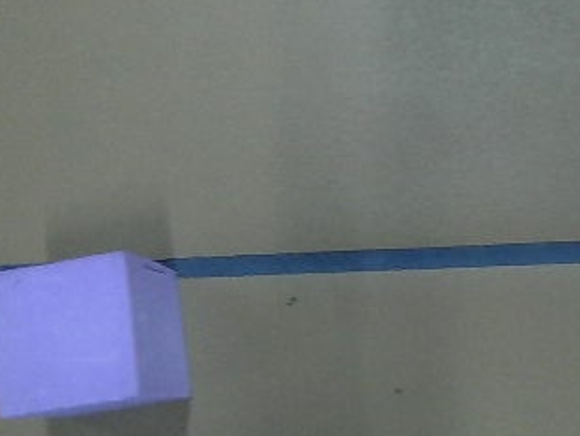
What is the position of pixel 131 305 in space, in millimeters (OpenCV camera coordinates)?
(-65, 37, 367)

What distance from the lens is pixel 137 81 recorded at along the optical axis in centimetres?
44.3

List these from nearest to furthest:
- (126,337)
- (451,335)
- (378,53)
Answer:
(126,337) → (451,335) → (378,53)

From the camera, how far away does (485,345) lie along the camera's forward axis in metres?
0.381

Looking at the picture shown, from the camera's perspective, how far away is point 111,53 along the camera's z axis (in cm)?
44.8

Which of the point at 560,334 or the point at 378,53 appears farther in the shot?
the point at 378,53

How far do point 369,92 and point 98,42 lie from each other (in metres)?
0.139

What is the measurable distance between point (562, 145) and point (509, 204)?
37mm

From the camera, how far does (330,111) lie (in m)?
0.419

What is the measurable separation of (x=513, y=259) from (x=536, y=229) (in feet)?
0.056

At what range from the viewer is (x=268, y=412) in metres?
0.397

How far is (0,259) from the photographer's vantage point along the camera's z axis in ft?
1.441

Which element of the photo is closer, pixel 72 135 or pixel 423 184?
pixel 423 184

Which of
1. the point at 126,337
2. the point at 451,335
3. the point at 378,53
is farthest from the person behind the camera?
the point at 378,53

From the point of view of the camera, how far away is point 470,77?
40.8cm

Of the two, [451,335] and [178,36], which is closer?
[451,335]

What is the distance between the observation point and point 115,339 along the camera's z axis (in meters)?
0.362

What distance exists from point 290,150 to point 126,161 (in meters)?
0.081

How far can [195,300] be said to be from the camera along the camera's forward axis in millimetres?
415

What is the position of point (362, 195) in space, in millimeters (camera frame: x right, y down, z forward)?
(34, -11, 407)

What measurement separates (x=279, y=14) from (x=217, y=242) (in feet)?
0.379

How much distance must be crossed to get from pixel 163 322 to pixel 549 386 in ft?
0.574

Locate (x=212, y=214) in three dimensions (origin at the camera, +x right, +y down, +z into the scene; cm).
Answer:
(-3.7, -0.1, 42.1)
